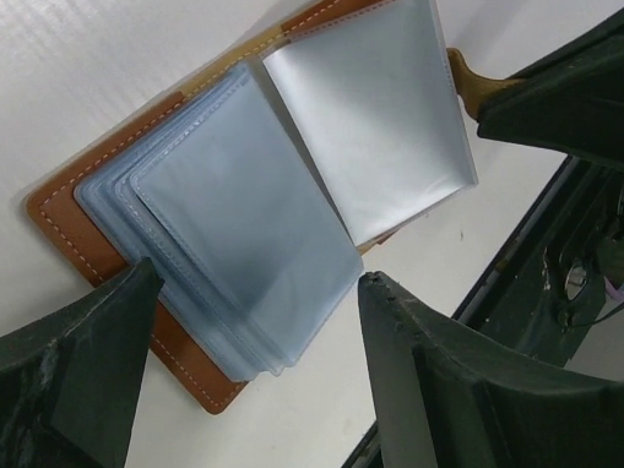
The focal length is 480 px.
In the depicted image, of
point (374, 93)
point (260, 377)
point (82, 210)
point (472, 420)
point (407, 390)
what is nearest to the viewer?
point (472, 420)

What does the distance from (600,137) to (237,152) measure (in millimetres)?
127

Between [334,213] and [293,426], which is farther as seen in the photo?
[293,426]

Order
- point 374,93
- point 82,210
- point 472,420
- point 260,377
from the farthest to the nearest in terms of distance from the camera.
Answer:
1. point 260,377
2. point 374,93
3. point 82,210
4. point 472,420

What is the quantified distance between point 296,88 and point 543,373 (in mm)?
122

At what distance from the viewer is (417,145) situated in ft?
0.60

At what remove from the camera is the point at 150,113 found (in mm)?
145

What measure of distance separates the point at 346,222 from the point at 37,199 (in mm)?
112

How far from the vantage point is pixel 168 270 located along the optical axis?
14.6 cm

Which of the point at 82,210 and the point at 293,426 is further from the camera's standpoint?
the point at 293,426

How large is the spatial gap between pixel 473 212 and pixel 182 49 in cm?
18.5

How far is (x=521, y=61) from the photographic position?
0.27m

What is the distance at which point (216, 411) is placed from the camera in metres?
0.18

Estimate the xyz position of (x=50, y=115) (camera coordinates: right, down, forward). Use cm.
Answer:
(-7.3, -3.3, 12.8)

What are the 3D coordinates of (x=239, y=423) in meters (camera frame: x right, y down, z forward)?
(-0.029, 0.077, 0.194)

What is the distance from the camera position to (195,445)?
18.2cm

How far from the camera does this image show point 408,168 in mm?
191

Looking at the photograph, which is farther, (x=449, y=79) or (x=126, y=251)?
(x=449, y=79)

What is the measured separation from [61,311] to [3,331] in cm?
4.3

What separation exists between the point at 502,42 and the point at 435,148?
0.358ft

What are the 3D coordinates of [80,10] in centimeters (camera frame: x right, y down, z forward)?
(-6.4, -6.2, 12.7)

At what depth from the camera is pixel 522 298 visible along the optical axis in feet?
1.08

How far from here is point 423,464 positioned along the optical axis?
0.09 m
